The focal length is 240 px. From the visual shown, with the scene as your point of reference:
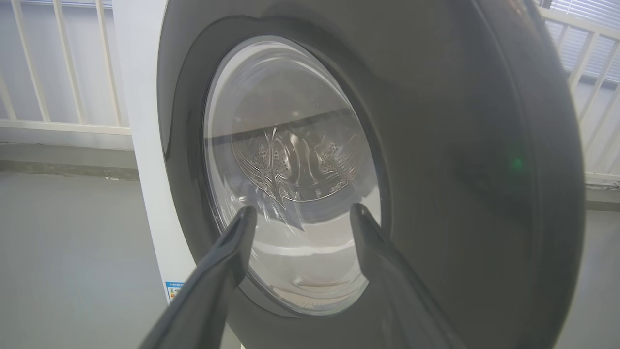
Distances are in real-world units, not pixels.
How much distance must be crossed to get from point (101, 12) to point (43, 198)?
0.773 meters

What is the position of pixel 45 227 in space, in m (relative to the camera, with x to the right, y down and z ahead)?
(-0.890, 0.194, 0.757)

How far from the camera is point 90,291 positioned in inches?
23.29

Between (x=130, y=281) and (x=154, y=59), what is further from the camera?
(x=130, y=281)

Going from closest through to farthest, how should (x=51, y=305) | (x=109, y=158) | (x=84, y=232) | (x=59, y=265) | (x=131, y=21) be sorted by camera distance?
(x=131, y=21)
(x=51, y=305)
(x=59, y=265)
(x=84, y=232)
(x=109, y=158)

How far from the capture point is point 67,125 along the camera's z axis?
1.053 m

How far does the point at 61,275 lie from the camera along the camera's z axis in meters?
0.616

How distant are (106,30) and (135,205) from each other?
0.723m

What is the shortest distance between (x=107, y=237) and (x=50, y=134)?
2.599ft

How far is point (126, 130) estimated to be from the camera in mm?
1093

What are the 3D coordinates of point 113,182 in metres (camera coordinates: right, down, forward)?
(-0.912, 0.059, 1.087)

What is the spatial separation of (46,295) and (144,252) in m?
0.236

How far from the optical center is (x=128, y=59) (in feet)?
1.097

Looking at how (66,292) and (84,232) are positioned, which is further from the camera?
(84,232)

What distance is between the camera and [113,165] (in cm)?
108.6

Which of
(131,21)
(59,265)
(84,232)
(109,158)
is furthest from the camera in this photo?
(109,158)

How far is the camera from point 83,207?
88.8 centimetres

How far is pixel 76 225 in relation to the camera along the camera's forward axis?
2.611 feet

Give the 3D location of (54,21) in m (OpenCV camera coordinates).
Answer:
(-1.019, -0.594, 0.874)

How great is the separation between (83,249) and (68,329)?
29.3cm

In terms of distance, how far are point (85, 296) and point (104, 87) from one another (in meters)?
0.881

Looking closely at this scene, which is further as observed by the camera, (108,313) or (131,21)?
(108,313)

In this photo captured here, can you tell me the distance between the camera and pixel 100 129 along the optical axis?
108.3 cm
